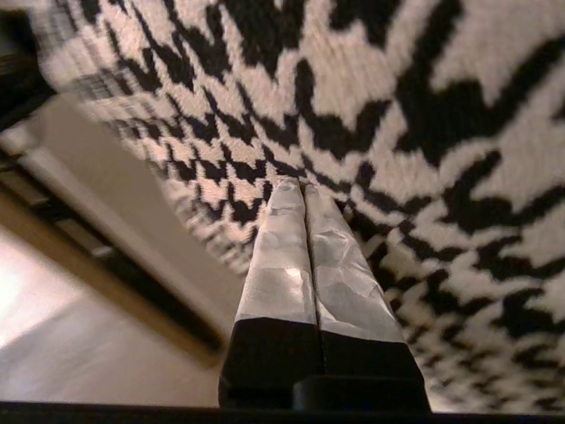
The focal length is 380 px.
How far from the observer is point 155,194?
0.582 m

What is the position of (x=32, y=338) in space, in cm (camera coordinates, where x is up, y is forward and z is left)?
(-48.5, 139.8, 96.3)

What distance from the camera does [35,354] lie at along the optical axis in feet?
4.356

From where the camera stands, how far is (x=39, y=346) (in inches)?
53.28

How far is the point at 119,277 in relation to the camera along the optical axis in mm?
725

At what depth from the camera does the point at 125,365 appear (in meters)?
1.150

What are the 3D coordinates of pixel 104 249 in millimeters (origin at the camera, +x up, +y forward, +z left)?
(-70, 700, 338)

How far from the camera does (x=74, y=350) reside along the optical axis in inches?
50.17

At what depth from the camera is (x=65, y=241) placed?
0.630m

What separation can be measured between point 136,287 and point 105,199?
284 mm

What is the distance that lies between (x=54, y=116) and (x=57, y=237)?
0.242m

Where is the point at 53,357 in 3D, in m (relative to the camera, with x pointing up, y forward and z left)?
(-0.513, 1.290, 0.813)

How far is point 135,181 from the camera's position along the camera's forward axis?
0.556 m

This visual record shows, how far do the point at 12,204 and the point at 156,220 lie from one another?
8.53 inches

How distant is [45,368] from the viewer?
1266mm
